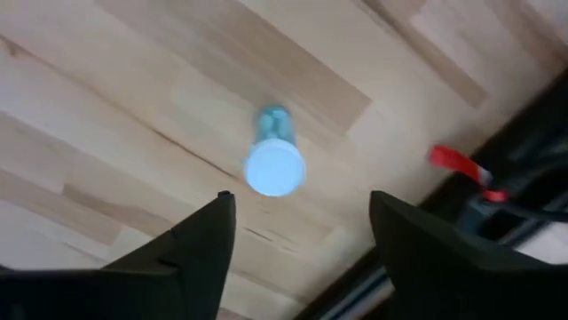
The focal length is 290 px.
Input: If a divider were set up midway between the small medicine bottle located at (276, 166) and the red tag located at (457, 164), which compartment would the red tag located at (457, 164) end up in, from the camera's view: left or right?
Output: right
Input: Suppose the picture is mirrored left-to-right. Is the red tag located at (457, 164) then to the left or right of the small medicine bottle located at (276, 166)?
Output: left
Input: If the small medicine bottle located at (276, 166) and the red tag located at (457, 164) were slid sideways until both sat on one line of sight from the camera, which would be hidden behind the other, the small medicine bottle located at (276, 166) or the red tag located at (457, 164)?
Output: the red tag
